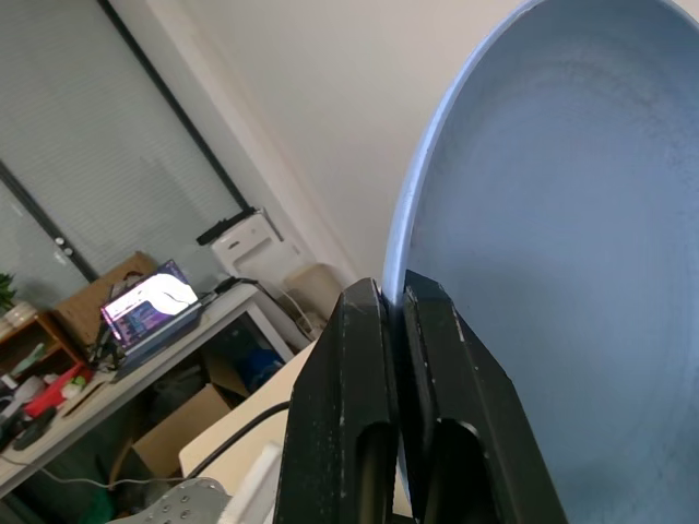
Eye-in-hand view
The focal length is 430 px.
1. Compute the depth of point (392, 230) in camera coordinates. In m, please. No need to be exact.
0.09m.
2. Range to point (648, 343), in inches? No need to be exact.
6in.
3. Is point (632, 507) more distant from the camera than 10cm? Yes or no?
Yes.
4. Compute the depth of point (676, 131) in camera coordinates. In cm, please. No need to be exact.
16cm.
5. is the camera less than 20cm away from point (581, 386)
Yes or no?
Yes.
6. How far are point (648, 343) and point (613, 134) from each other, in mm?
76mm.
